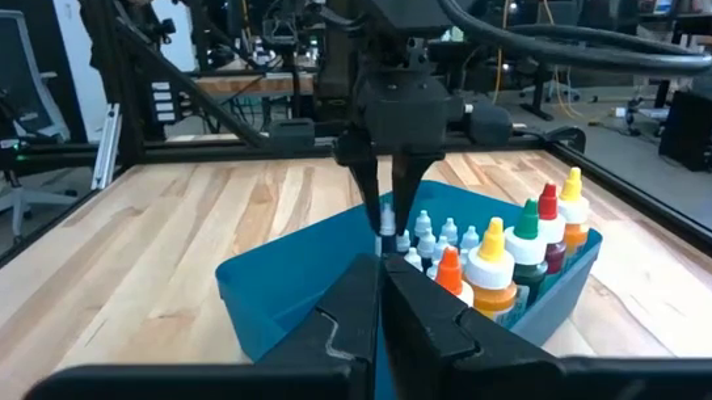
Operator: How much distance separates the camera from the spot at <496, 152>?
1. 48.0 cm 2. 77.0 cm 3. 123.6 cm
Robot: 2.
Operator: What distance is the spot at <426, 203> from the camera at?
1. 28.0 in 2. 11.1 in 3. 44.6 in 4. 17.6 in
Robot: 4.
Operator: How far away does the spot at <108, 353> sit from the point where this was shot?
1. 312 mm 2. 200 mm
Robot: 1.
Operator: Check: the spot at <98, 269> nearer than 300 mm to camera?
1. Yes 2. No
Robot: 2.
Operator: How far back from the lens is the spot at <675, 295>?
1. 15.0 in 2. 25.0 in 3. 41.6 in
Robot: 1.
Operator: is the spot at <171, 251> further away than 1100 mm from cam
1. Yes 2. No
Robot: 2.
